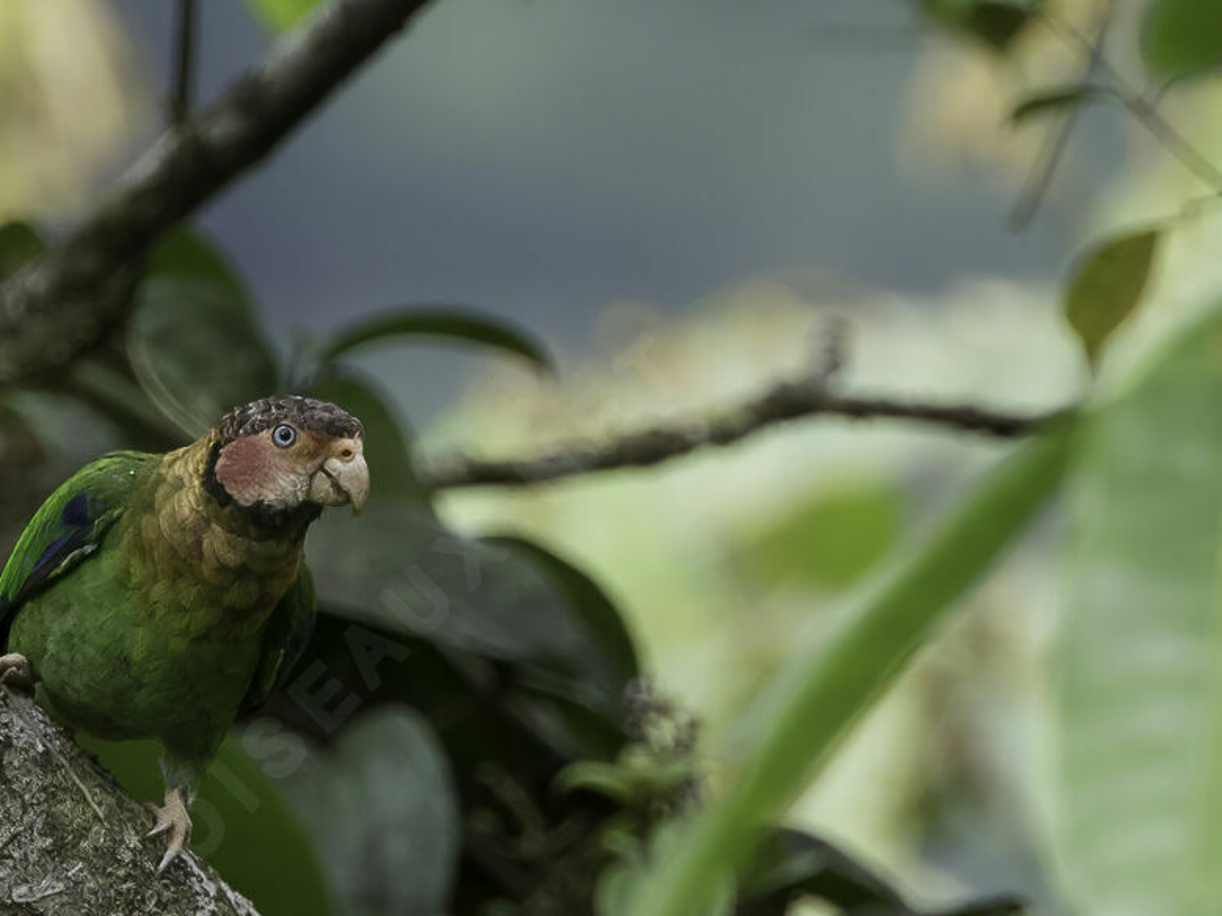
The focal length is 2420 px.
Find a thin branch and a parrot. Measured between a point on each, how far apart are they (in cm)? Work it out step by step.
Thin branch: pixel (727, 432), depth ~ 94.5 cm
Parrot: pixel (176, 585), depth ~ 65.2 cm
Gap across the image ~ 19.5 cm
Depth gap = 94.5 - 65.2 = 29.3 cm
Straight-line distance = sqrt(gap across the image**2 + depth gap**2) = sqrt(19.5**2 + 29.3**2) = 35.2 cm
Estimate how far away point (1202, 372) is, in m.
0.40
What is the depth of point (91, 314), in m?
0.82
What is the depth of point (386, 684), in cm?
90.6
